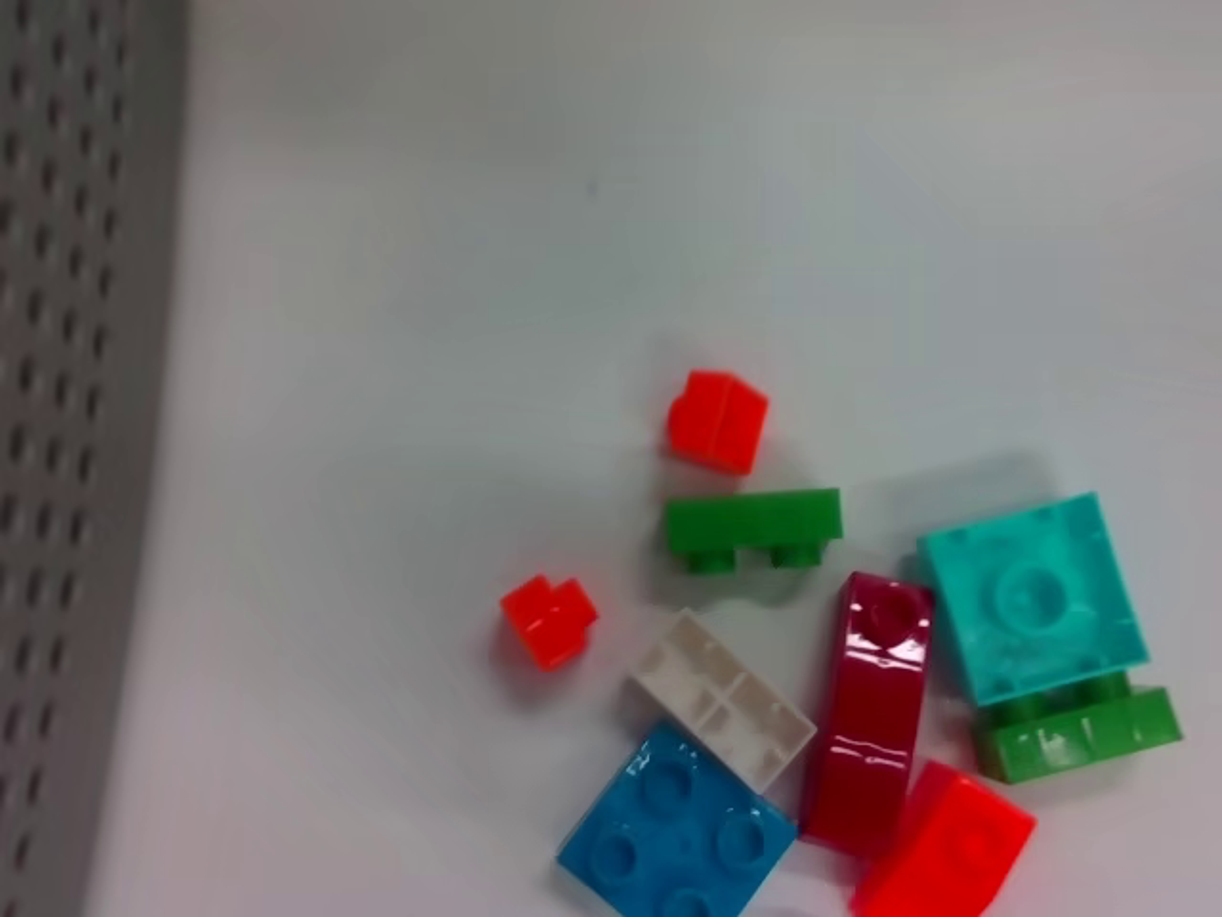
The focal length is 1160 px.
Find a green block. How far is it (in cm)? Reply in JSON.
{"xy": [791, 524], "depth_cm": 20.7}
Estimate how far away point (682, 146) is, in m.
0.23
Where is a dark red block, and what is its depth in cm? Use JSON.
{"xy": [860, 765], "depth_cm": 20.5}
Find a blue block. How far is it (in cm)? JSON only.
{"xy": [676, 841], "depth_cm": 20.3}
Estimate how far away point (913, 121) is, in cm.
23.3
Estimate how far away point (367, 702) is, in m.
0.22
